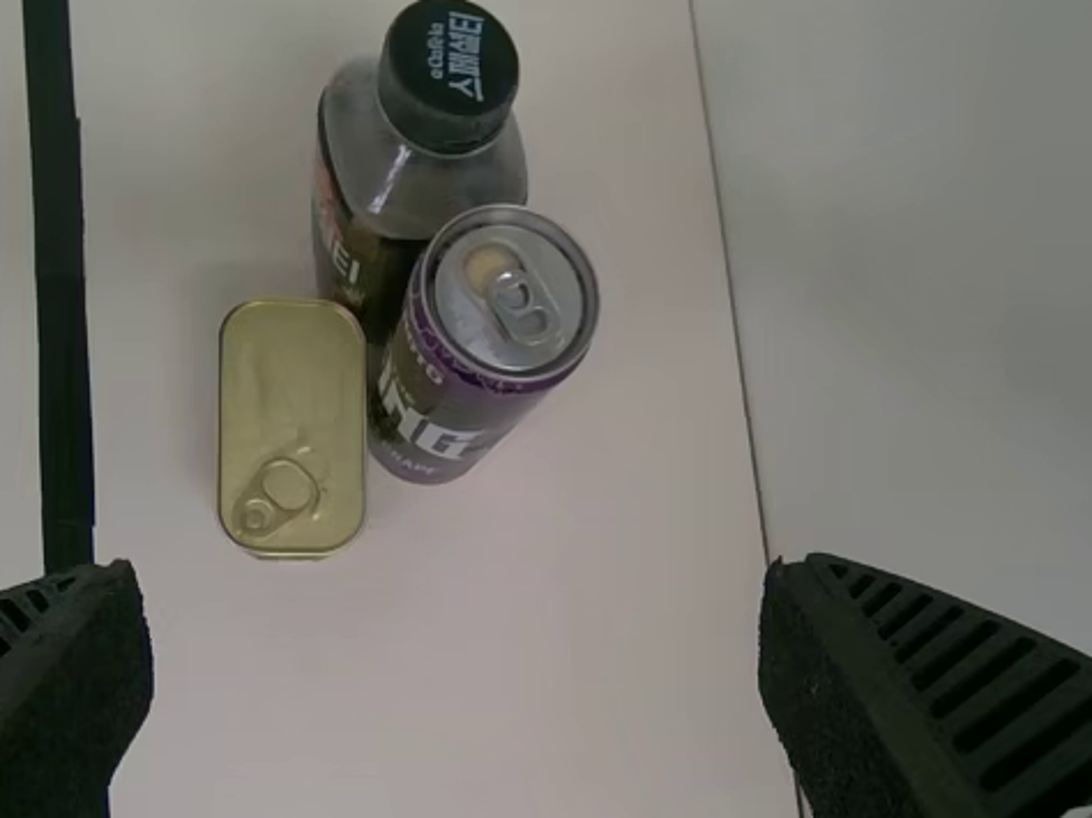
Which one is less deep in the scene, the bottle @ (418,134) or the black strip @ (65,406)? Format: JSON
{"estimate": "bottle"}
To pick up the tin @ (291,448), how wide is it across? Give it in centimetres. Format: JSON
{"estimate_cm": 5.4}
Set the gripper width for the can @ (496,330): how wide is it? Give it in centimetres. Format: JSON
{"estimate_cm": 5.3}
